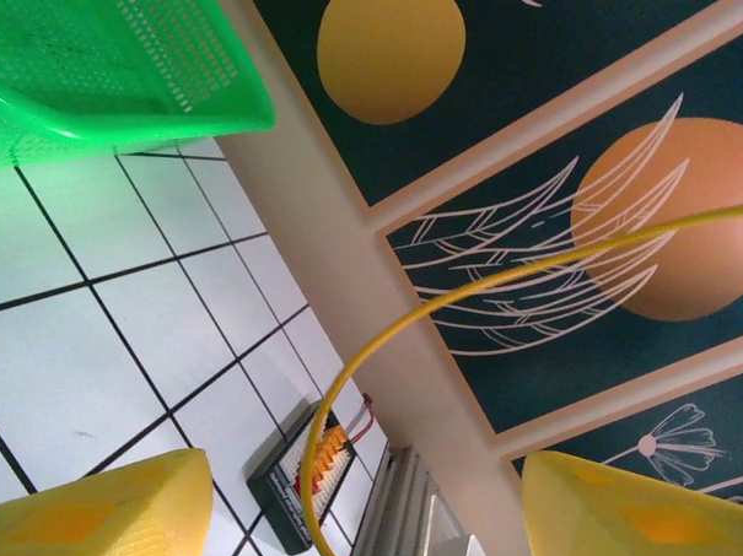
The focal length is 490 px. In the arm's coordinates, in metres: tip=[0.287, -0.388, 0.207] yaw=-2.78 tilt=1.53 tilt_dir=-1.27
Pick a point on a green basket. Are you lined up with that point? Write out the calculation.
Green basket: at (71, 79)
Spot straight below the gripper: below the picture
Error right in the picture ≈ -0.153 m
Error up in the picture ≈ 0.356 m
Picture right, in the arm's axes = (cos(yaw), sin(yaw)) = (cos(-2.78), sin(-2.78)) = (-0.935, -0.354)
Picture up, in the arm's axes = (-sin(yaw), cos(yaw)) = (0.354, -0.935)
Move = error right * picture right + error up * picture up = -0.153 * (-0.935, -0.354) + 0.356 * (0.354, -0.935) = (0.269, -0.279) m
New position = tip + move = (0.287, -0.388) + (0.269, -0.279) = (0.556, -0.667) m
Length of the move = sqrt(0.269^2 + (-0.279)^2) = 0.388 m
Lined up (within 0.02 m)? 0.388 >= 0.02, so no
